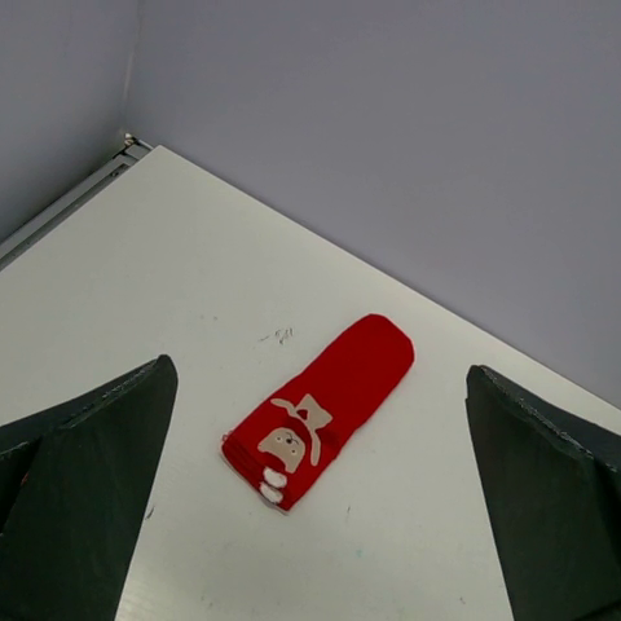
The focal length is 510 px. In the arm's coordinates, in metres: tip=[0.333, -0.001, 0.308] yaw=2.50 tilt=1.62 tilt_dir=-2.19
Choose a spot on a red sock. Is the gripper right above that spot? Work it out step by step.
Red sock: pixel (296, 432)
Where the gripper would land: (148, 597)
Error right in the image ≈ 0.094 m
Error up in the image ≈ 0.144 m
Image right, in the arm's axes = (cos(yaw), sin(yaw)) = (cos(2.50), sin(2.50)) = (-0.801, 0.598)
Image up, in the arm's axes = (-sin(yaw), cos(yaw)) = (-0.598, -0.801)
Move = error right × image right + error up × image up = 0.094 × (-0.801, 0.598) + 0.144 × (-0.598, -0.801) = (-0.161, -0.059) m
Goal = tip + move = (0.333, -0.001) + (-0.161, -0.059) = (0.172, -0.060) m
Distance to move = √((-0.161)² + (-0.059)²) = 0.171 m
Lined up (within 0.02 m)? 0.171 ≥ 0.02, so no
